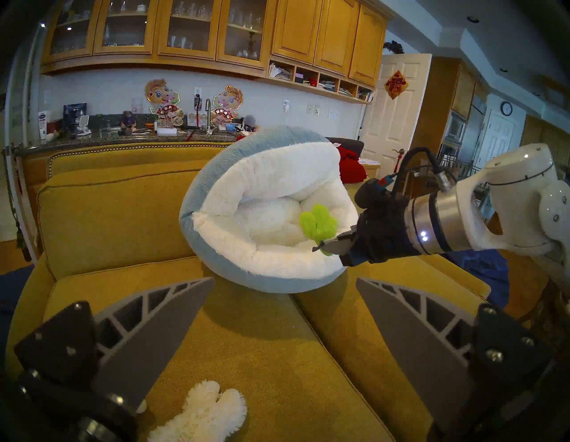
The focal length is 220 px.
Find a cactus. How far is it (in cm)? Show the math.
Pixel: (319, 223)
Edges: (303, 233), (332, 216)
Size in the image = √((332 - 303)² + (233 - 216)²) = 34 px
Real size ≈ 6.4 cm
Distance from the camera = focal length · real size / size in the image = 220 · 6.4 / 34 = 41.4 cm
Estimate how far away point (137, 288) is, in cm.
45.0
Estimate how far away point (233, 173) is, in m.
0.382
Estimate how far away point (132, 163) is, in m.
0.693
